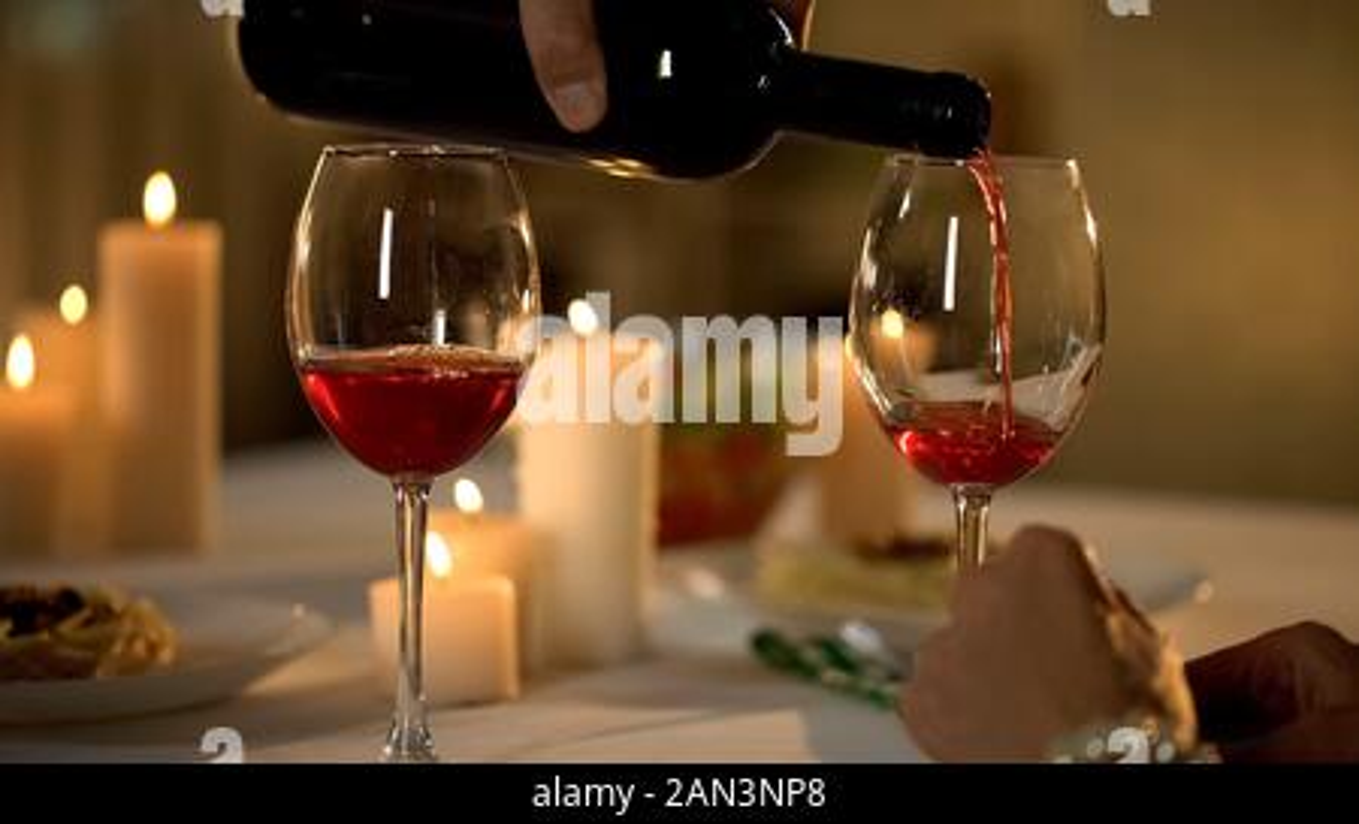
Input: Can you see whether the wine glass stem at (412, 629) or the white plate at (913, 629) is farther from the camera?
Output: the white plate
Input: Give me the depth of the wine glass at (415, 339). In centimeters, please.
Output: 135.3 cm
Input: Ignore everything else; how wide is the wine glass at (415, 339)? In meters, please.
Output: 0.095 m
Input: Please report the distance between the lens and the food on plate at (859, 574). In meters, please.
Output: 1.629 m
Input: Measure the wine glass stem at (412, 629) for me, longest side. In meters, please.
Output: 0.105 m
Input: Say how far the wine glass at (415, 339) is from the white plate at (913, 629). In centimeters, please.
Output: 30.3 cm
